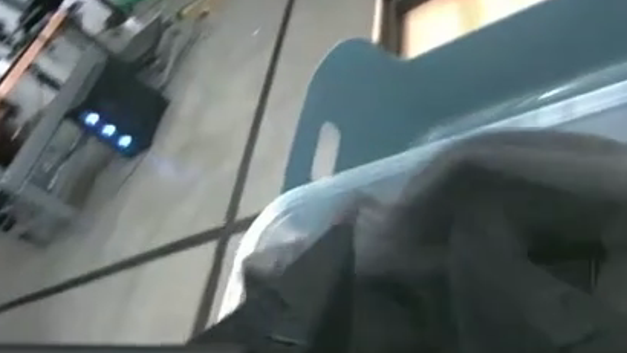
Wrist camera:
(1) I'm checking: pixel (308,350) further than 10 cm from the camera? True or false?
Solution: False.
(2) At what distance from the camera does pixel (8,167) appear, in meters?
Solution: 3.000 m.
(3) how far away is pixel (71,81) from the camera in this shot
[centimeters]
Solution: 328.4 cm.
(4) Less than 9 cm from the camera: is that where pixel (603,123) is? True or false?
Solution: False.
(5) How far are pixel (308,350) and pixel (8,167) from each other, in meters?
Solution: 3.420 m.
